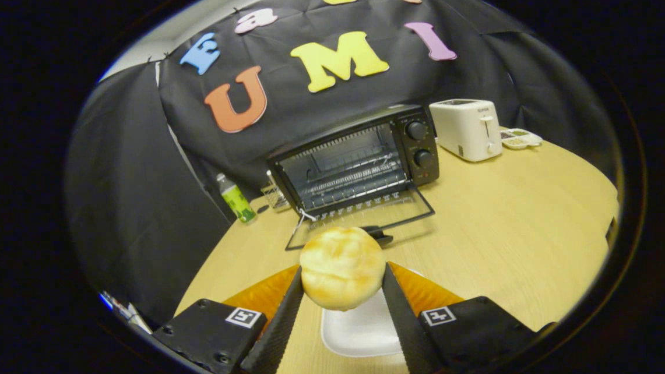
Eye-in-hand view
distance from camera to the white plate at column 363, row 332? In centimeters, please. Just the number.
14.6
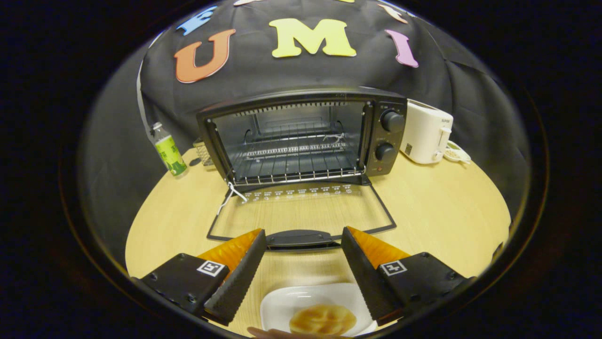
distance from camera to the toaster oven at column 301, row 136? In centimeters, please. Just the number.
38.1
